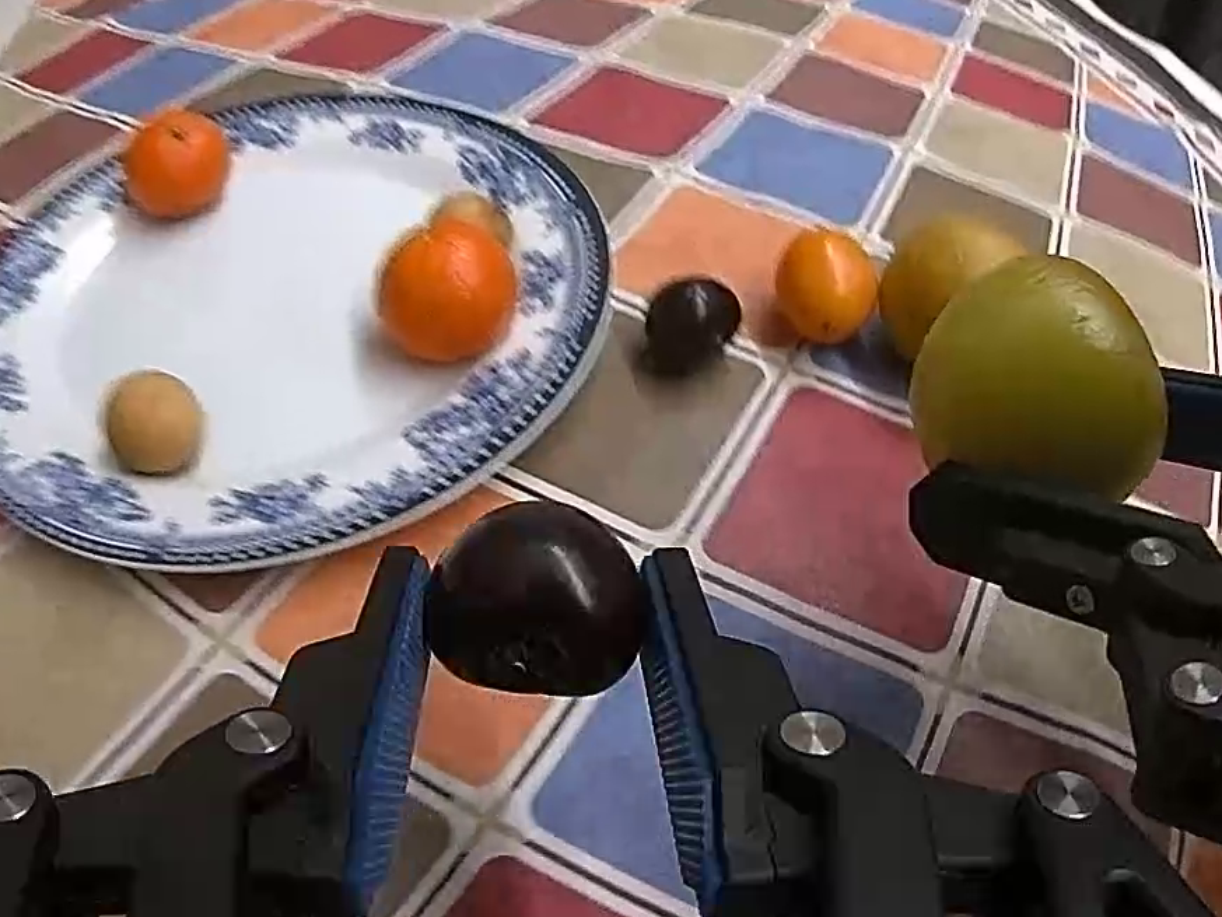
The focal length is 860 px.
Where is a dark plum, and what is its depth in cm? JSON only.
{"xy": [538, 595], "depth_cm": 10.7}
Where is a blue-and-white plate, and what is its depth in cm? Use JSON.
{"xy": [531, 203], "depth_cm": 28.7}
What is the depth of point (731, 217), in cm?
30.0
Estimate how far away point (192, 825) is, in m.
0.064
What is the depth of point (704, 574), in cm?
19.9
